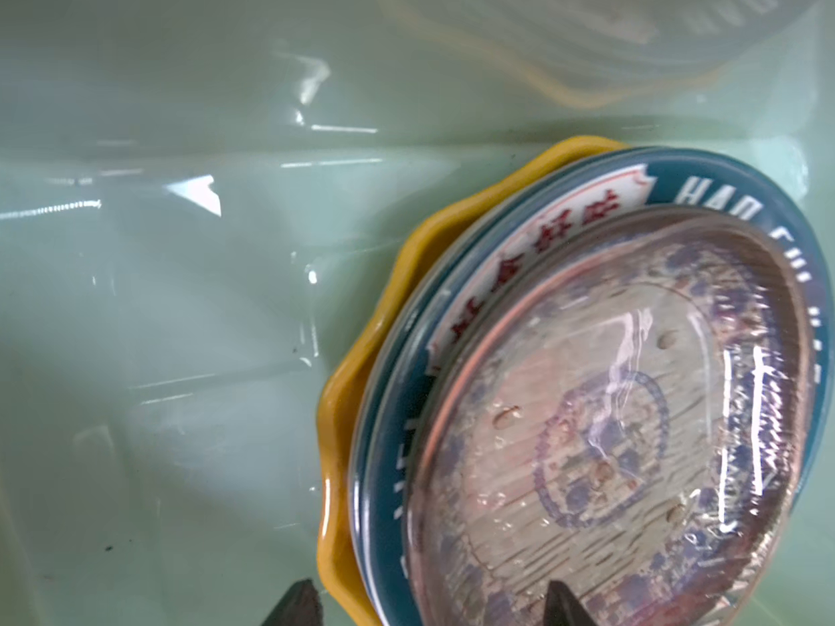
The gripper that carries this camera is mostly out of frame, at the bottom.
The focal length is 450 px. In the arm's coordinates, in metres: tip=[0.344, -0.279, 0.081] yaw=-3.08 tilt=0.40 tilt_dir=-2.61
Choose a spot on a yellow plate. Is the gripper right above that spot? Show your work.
Yellow plate: at (446, 225)
Where the gripper would land: (386, 516)
Gap right in the picture ≈ 0.022 m
Gap up in the picture ≈ 0.071 m
Picture right, in the arm's axes = (cos(yaw), sin(yaw)) = (cos(-3.08), sin(-3.08)) = (-0.998, -0.062)
Picture up, in the arm's axes = (-sin(yaw), cos(yaw)) = (0.062, -0.998)
Move = gap right · picture right + gap up · picture up = 0.022 · (-0.998, -0.062) + 0.071 · (0.062, -0.998) = (-0.018, -0.072) m
Target = tip + move = (0.344, -0.279) + (-0.018, -0.072) = (0.326, -0.351) m
Distance to move = √((-0.018)² + (-0.072)²) = 0.074 m
Lined up (within 0.02 m)? 0.074 ≥ 0.02, so no
